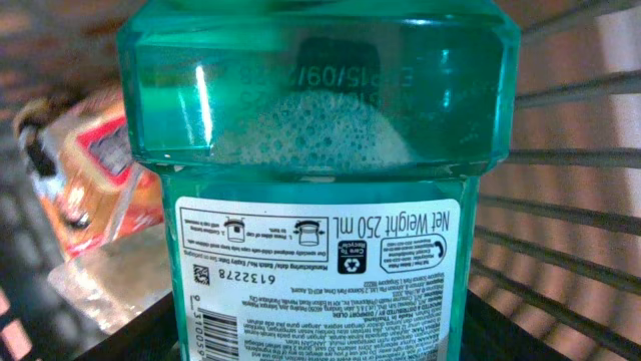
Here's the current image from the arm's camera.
- point (204, 294) range from camera (centimetres): 6
- closer to viewer point (390, 153) vs point (91, 220): point (390, 153)
- viewer distance to point (285, 313) (centimetres): 6
- point (70, 251) z-depth (centimetres): 21
- point (393, 143) distance to camera (centimetres): 6
- sensor-to-point (128, 293) distance (centimetres): 19
- distance from point (204, 294) to point (393, 143) (centimetres): 5
